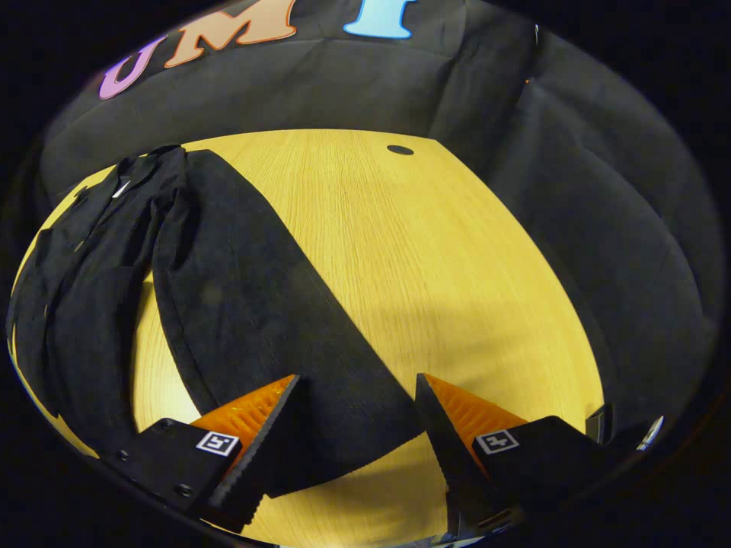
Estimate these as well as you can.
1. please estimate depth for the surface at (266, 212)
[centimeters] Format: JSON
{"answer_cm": 26.2}
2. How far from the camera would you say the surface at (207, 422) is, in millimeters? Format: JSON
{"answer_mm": 71}
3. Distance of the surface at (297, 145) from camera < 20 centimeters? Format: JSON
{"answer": false}
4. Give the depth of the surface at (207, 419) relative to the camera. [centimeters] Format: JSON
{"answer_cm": 7.3}
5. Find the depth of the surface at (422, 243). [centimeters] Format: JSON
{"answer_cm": 28.0}
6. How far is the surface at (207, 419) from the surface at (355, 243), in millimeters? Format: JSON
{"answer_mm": 223}
